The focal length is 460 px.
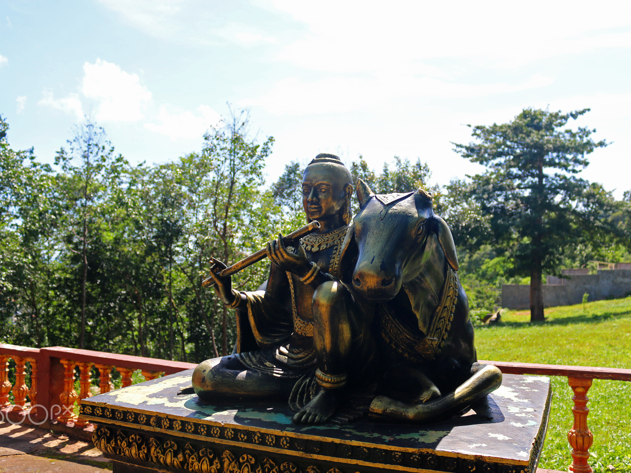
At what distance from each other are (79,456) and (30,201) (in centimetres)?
846

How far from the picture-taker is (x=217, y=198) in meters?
11.8

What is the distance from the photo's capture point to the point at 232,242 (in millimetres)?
11642

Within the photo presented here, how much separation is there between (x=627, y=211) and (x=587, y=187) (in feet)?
15.4

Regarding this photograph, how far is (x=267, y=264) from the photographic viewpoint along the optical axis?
1154cm

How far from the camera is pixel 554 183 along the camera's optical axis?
17.9 m

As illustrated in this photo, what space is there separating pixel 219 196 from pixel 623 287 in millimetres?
22655

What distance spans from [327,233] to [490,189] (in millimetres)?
17341

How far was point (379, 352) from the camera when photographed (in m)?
2.30

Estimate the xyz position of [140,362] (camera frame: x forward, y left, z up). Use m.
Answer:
(4.06, 1.52, -1.10)

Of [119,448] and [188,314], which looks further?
[188,314]

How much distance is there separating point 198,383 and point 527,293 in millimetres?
25386

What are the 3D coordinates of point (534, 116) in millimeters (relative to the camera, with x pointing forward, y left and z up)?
(18866, -8903, 4898)

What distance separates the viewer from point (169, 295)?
13.8m

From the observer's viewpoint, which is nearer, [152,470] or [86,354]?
[152,470]

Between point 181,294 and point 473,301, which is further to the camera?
point 473,301

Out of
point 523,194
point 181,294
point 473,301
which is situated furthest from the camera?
point 473,301

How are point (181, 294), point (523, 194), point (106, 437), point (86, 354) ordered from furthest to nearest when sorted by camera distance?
point (523, 194) > point (181, 294) > point (86, 354) > point (106, 437)

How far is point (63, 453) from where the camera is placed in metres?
4.05

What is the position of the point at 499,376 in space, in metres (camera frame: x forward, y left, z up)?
(2.02, -0.80, -0.61)

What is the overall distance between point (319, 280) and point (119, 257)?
12.6m

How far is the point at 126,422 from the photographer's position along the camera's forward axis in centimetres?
219

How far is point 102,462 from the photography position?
3887mm
